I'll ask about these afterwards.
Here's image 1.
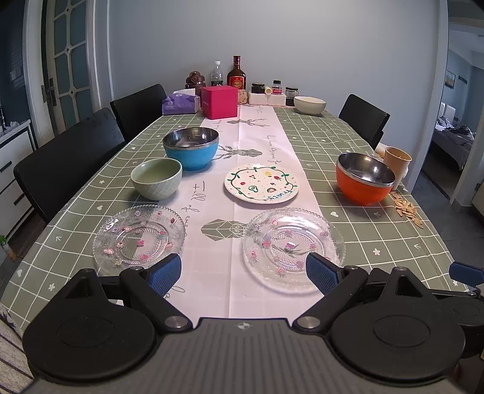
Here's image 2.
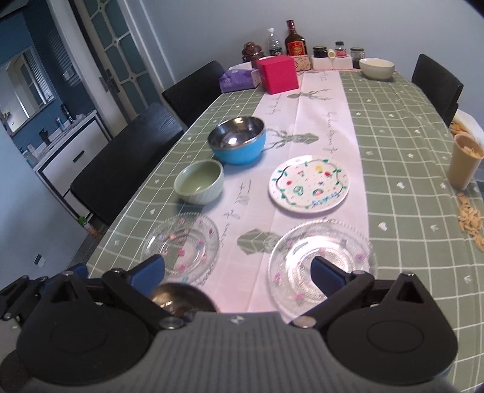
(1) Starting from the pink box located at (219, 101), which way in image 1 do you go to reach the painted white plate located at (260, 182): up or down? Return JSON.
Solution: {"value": "down"}
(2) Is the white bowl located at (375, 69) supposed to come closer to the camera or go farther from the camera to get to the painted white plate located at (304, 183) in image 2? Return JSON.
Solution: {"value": "closer"}
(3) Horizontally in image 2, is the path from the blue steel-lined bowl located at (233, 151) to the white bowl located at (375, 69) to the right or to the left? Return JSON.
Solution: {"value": "right"}
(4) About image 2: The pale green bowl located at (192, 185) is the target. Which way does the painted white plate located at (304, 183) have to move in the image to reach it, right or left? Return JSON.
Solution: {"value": "left"}
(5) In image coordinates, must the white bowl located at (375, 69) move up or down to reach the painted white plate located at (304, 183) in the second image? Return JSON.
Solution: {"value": "down"}
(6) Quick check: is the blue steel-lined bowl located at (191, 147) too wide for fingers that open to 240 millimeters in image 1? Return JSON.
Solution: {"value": false}
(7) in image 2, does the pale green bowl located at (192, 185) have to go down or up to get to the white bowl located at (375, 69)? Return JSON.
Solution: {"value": "up"}
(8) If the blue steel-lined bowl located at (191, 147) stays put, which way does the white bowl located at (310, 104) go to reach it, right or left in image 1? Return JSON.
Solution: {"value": "left"}
